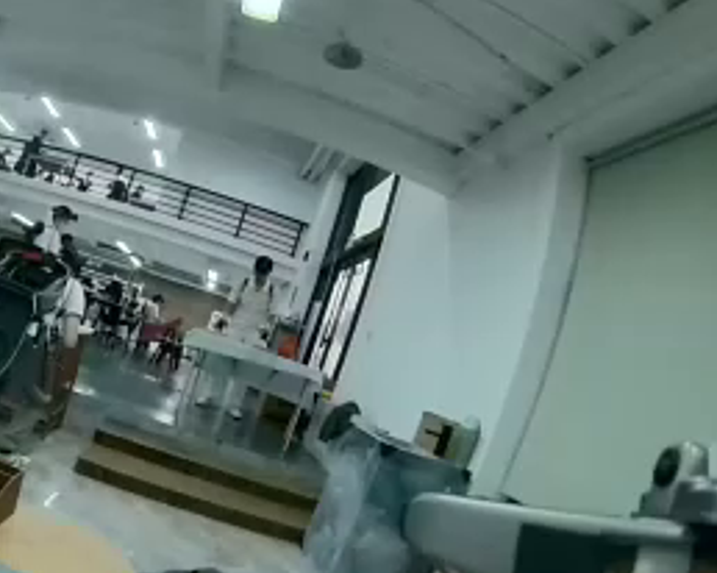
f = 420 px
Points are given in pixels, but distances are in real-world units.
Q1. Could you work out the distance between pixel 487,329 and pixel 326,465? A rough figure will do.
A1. ~1.7 metres.

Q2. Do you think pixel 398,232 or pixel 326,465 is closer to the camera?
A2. Pixel 326,465.

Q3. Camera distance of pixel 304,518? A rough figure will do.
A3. ~2.3 metres.

